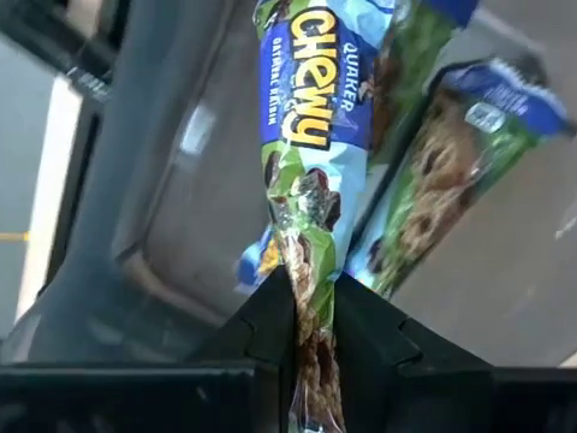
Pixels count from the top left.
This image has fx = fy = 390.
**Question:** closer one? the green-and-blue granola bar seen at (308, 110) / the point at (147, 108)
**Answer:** The green-and-blue granola bar seen at (308, 110)

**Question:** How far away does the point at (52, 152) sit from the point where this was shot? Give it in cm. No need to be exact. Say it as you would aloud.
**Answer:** Nineteen centimetres

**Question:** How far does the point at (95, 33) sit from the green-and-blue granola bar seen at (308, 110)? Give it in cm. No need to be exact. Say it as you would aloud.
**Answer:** Eleven centimetres

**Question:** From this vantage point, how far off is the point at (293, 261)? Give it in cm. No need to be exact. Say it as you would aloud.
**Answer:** Nine centimetres

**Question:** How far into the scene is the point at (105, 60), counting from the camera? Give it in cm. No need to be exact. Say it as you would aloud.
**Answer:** Sixteen centimetres

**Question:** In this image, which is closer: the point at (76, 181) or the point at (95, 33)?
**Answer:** The point at (95, 33)

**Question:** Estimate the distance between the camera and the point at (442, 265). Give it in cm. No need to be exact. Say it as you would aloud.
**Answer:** Eighteen centimetres

